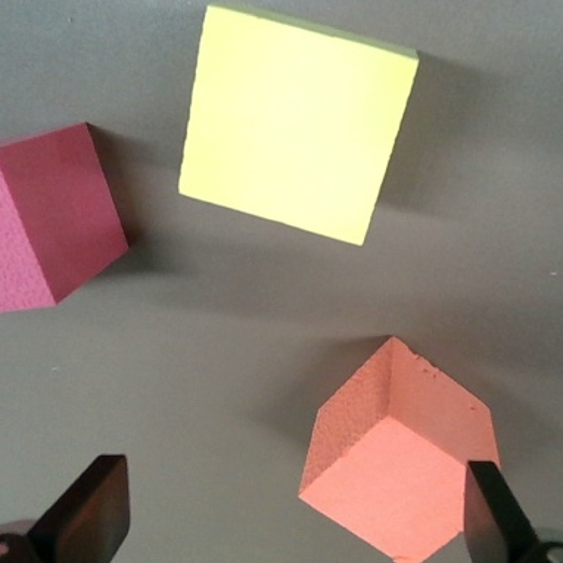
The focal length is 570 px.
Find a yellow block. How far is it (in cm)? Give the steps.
Position in the image: (296, 100)
Opposite edges: (192, 96), (391, 149)
Size in the image = sqrt((391 - 192)**2 + (149 - 96)**2) = 206 px
True size ~ 6.3 cm
Distance from the camera = focal length * true size / size in the image = 570 * 6.3 / 206 = 17.4 cm
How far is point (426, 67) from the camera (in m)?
0.22
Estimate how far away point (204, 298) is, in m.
0.27
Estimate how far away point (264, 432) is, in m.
0.30
